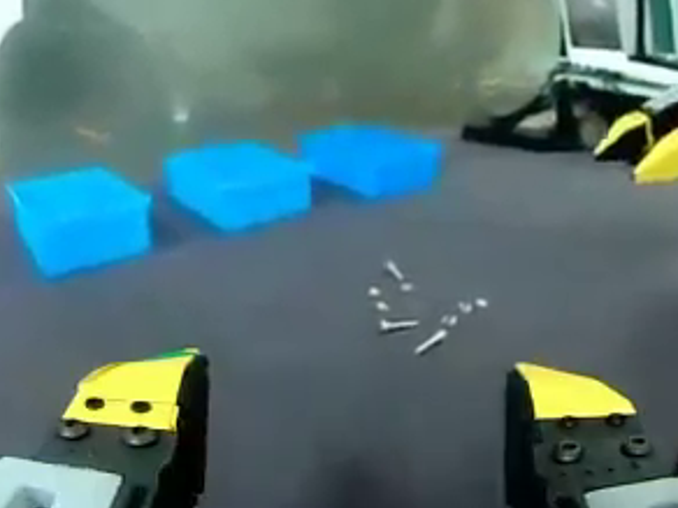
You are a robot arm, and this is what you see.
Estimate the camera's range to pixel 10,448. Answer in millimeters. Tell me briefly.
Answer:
About 200 millimeters from the camera.
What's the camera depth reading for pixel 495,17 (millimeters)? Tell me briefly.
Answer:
Depth: 1067 millimeters.
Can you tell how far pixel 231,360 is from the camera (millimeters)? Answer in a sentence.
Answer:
It's roughly 295 millimeters from the lens.
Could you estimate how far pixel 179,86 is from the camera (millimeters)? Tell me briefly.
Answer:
About 680 millimeters.
